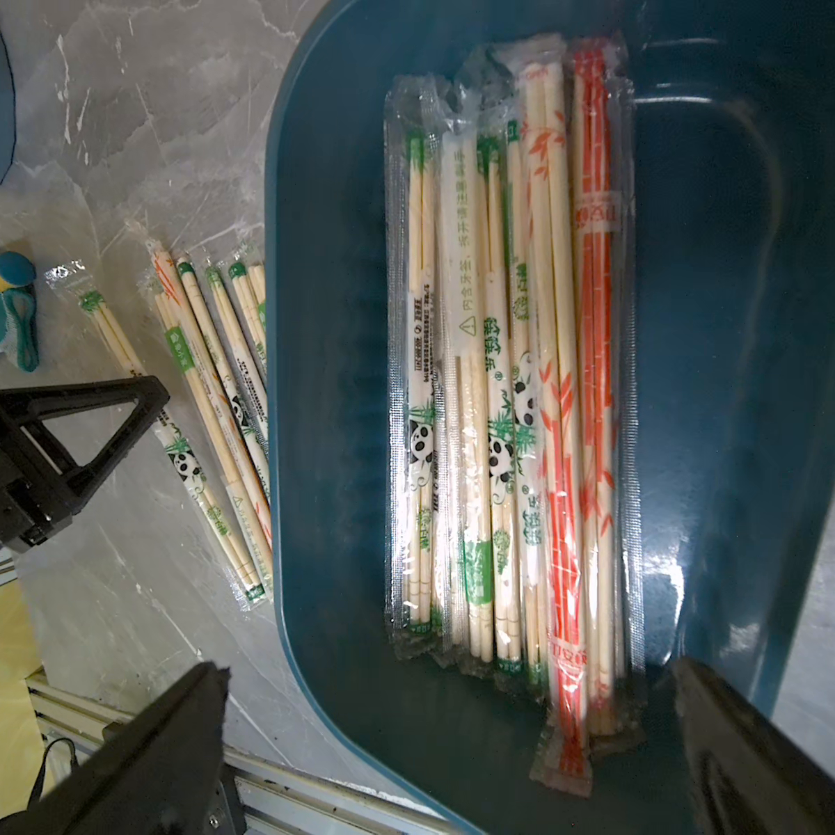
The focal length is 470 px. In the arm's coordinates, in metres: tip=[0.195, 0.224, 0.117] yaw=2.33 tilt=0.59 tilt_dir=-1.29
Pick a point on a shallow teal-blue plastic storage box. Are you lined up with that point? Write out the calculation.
Shallow teal-blue plastic storage box: at (762, 262)
Going straight down, the gripper lands at: (560, 525)
Offset right in the picture ≈ 0.052 m
Offset up in the picture ≈ 0.084 m
Picture right, in the arm's axes = (cos(yaw), sin(yaw)) = (cos(2.33), sin(2.33)) = (-0.688, 0.725)
Picture up, in the arm's axes = (-sin(yaw), cos(yaw)) = (-0.725, -0.688)
Move = offset right * picture right + offset up * picture up = 0.052 * (-0.688, 0.725) + 0.084 * (-0.725, -0.688) = (-0.097, -0.020) m
Goal = tip + move = (0.195, 0.224) + (-0.097, -0.020) = (0.098, 0.204) m
Distance to move = sqrt((-0.097)^2 + (-0.020)^2) = 0.099 m
Lined up (within 0.02 m)? 0.099 >= 0.02, so no
